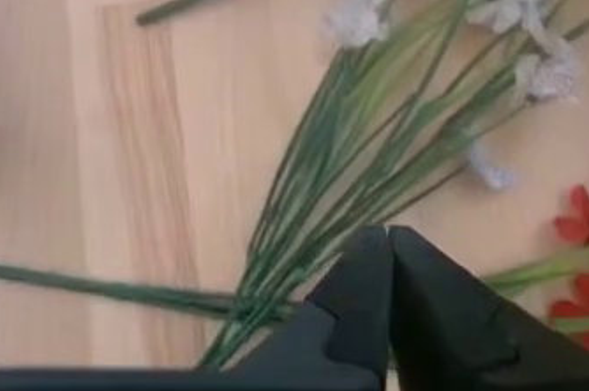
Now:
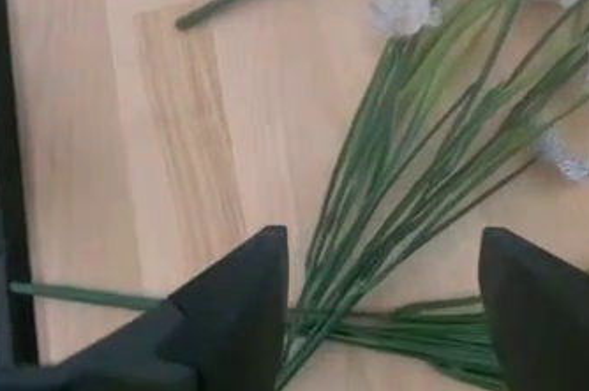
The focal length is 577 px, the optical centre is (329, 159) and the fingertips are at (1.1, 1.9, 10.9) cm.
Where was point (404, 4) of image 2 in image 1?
[355, 18]
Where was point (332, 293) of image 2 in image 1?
[270, 281]
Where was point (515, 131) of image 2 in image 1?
[447, 140]
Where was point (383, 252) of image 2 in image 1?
[321, 245]
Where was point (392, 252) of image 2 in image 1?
[329, 245]
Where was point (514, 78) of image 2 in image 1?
[448, 92]
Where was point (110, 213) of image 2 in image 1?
[57, 197]
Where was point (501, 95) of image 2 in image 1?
[436, 107]
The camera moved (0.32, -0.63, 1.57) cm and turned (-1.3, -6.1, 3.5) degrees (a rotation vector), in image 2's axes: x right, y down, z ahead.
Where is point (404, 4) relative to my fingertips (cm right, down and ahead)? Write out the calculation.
Match in image 1: (355, 18)
Lens distortion: small
With the camera's turn undone = (355, 18) rotated by (1.3, 6.1, -3.5) degrees = (408, -1)
Disparity in y = -1 - 4 = -5 px, too small to triangulate
Depth by eye ~ 23.4 cm
Right of the camera = (x - centre x) * depth / focal length = (404 - 329) * 23.4 / 577 = 3.0 cm
Down from the camera = (y - centre y) * depth / focal length = (4 - 159) * 23.4 / 577 = -6.3 cm
Offset = (right, down, depth) - fingertips = (3.0, -6.3, 23.4) - (1.1, 1.9, 10.9) = (1.9, -8.2, 12.5) cm
Would closing now pinch that exact spot? no
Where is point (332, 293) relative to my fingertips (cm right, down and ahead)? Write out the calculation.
Match in image 1: (270, 281)
Lens distortion: small
With the camera's turn undone = (270, 281) rotated by (1.3, 6.1, -3.5) degrees = (339, 268)
Disparity in y = 268 - 293 = -25 px
Pixels from centre = 268 - 159 = 109 px
Depth = (focal length * move down - pixels from centre * move ahead) / disparity = (577 * (-0.63) - 109 * 1.57) / (-25) = (-363.51 - 171.13) / (-25) = -534.64 / (-25) = 21.4 cm
Right of the camera = (x - centre x) * depth / focal length = (332 - 329) * 21.4 / 577 = 0.1 cm
Down from the camera = (y - centre y) * depth / focal length = (293 - 159) * 21.4 / 577 = 5.0 cm
Offset = (right, down, depth) - fingertips = (0.1, 5.0, 21.4) - (1.1, 1.9, 10.9) = (-1.0, 3.1, 10.5) cm
Would closing now pinch that exact spot? no
